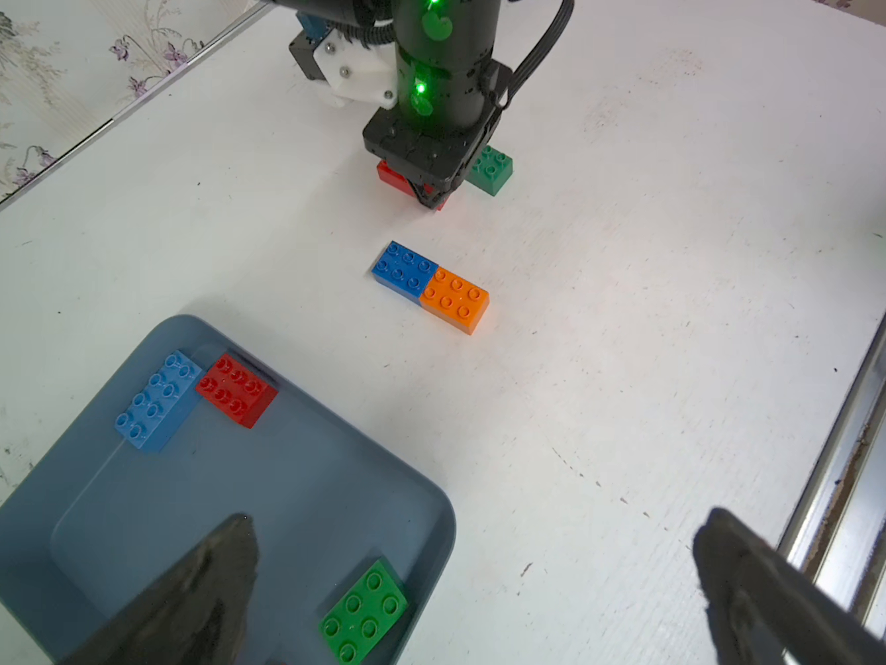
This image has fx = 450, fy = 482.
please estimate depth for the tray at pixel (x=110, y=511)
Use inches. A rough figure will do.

13in

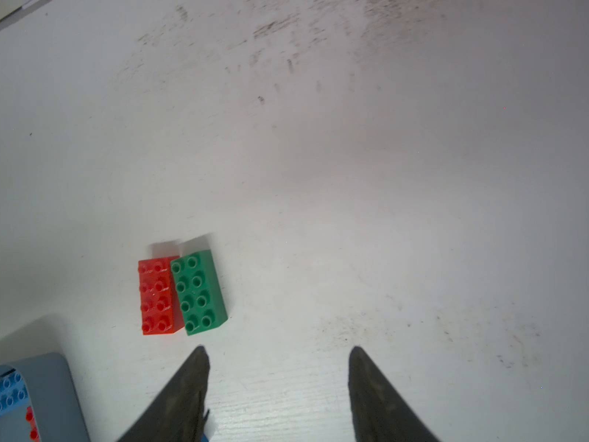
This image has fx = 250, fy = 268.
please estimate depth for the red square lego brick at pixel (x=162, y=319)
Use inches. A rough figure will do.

9in

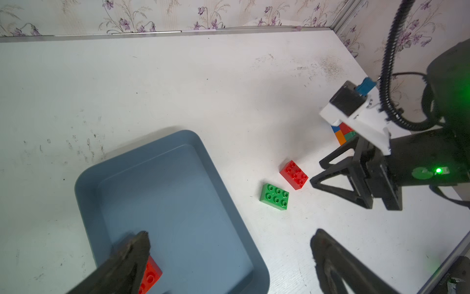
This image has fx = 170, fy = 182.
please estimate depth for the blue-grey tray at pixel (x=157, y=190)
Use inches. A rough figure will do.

11in

